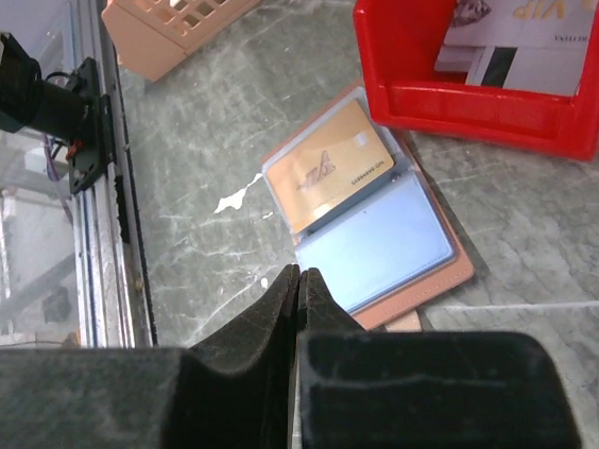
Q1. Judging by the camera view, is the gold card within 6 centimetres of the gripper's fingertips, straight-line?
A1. No

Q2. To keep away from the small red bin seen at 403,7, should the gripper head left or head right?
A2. Left

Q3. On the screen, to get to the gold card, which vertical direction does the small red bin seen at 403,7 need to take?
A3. Down

